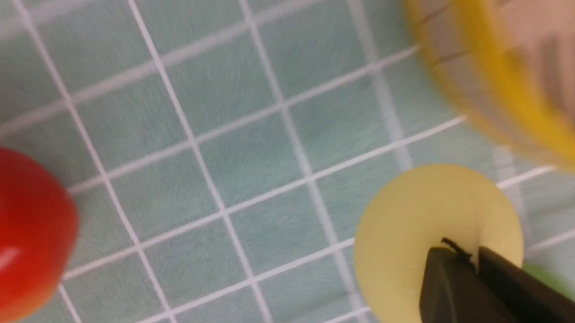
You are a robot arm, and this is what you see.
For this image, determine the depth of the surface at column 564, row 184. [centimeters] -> 22 cm.
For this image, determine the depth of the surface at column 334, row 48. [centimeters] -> 20 cm.
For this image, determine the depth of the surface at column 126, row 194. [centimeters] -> 21 cm.
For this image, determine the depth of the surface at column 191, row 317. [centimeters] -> 23 cm.
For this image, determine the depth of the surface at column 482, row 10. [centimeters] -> 14 cm.
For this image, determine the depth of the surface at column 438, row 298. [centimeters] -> 10 cm.
